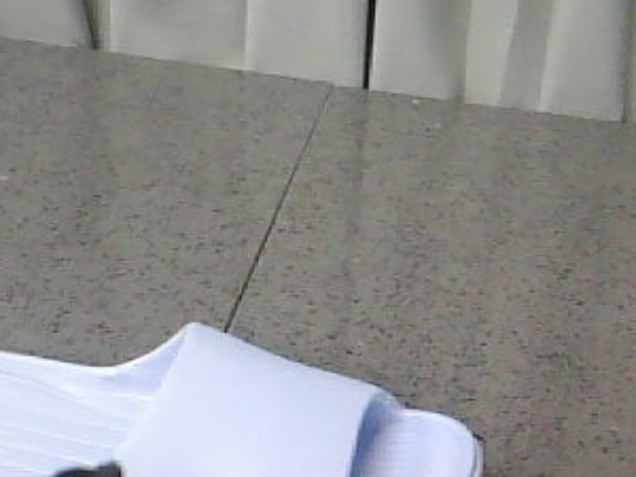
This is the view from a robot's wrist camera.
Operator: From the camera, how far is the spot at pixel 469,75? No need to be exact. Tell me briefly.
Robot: Maybe 75 cm.
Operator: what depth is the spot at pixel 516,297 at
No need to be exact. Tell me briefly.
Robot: Somewhere near 54 cm.
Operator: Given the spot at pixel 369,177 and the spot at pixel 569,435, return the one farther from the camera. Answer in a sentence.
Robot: That would be the spot at pixel 369,177.
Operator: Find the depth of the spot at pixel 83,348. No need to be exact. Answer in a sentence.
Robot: I'd say 49 cm.
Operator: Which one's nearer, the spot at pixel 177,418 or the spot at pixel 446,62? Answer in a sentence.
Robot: The spot at pixel 177,418 is closer.
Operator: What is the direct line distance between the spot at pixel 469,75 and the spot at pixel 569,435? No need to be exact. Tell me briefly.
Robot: Looks like 36 cm.
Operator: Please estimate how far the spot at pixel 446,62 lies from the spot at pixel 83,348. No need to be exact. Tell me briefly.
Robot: Close to 36 cm.
